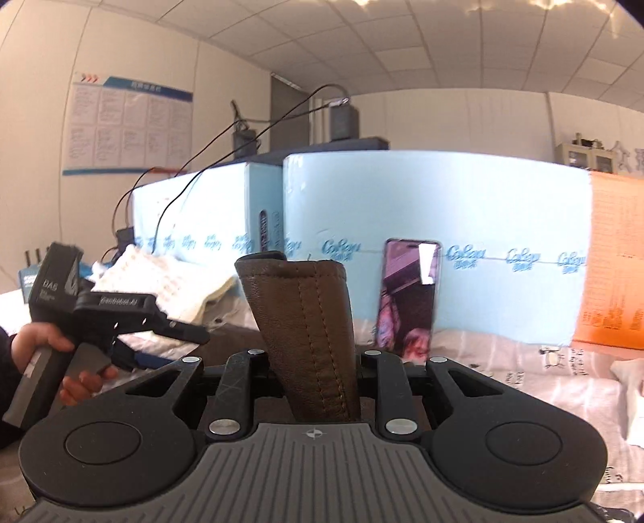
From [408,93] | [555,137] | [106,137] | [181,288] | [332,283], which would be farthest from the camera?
[408,93]

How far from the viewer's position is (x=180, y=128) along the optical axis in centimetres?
230.5

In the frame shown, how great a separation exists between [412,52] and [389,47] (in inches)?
10.73

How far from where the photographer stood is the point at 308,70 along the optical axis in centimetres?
320.4

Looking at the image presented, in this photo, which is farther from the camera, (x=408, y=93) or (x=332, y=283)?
(x=408, y=93)

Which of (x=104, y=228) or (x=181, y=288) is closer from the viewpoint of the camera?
(x=181, y=288)

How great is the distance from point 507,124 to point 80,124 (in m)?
4.54

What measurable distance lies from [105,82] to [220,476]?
2600 millimetres

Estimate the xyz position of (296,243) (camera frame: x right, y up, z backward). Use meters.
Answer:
(-0.023, 0.037, -0.452)

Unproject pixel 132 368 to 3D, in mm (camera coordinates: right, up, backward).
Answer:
(-201, -112, -280)

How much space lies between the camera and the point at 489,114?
3080mm

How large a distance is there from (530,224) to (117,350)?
536 millimetres

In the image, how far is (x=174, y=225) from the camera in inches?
25.00

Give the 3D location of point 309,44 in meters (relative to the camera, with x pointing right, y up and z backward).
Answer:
(-0.025, 2.342, -2.510)

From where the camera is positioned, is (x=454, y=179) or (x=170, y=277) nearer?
(x=454, y=179)

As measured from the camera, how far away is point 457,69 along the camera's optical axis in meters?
2.72

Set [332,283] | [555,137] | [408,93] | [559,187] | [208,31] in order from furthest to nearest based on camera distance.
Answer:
1. [408,93]
2. [555,137]
3. [208,31]
4. [559,187]
5. [332,283]

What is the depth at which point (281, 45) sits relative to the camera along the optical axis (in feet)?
8.27

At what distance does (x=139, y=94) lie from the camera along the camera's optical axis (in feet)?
6.07

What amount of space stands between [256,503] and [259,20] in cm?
303.4

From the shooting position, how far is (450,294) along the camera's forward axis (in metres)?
0.39

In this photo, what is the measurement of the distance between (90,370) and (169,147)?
255.0cm

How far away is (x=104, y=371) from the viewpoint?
22.3cm
